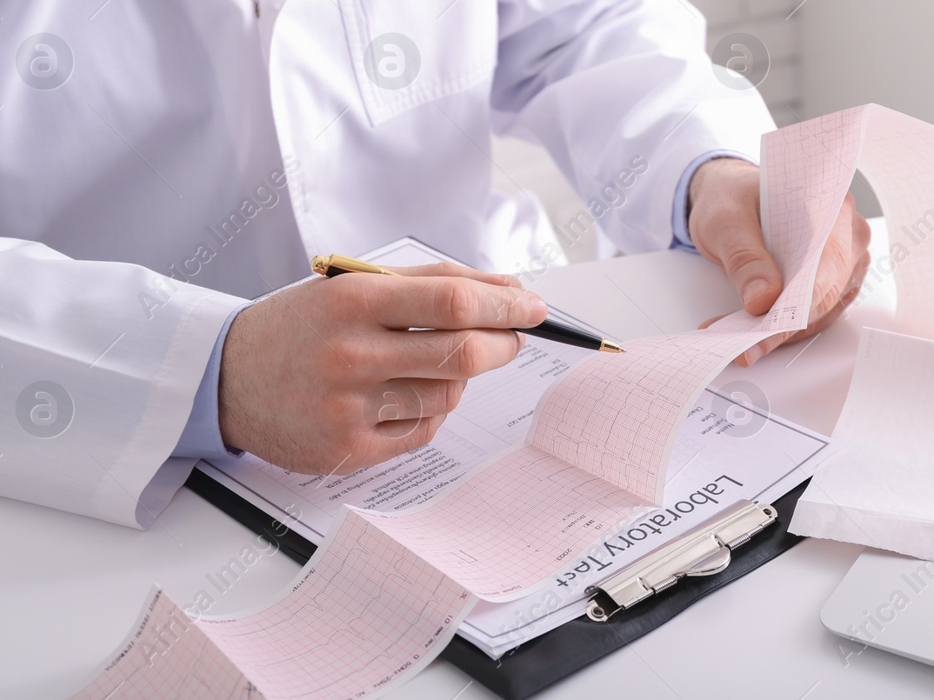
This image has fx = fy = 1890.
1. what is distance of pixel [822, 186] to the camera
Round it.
34 inches
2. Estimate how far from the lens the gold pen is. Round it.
32 inches
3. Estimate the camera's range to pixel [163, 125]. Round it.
41 inches
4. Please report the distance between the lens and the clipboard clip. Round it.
29 inches
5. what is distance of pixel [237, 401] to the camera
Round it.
32 inches
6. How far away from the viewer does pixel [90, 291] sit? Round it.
33 inches
